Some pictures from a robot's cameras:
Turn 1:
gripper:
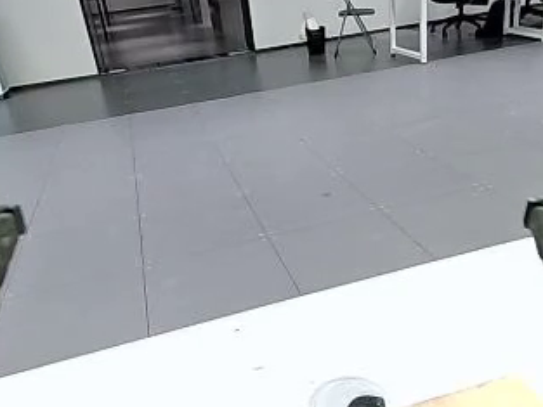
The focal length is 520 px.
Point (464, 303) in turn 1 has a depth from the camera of 44 cm.
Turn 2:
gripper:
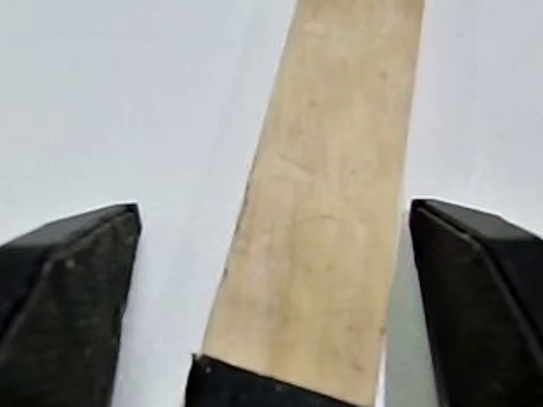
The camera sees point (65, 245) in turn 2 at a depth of 7 cm.
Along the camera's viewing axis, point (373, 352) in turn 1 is 40 cm out.
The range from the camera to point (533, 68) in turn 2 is 11 cm.
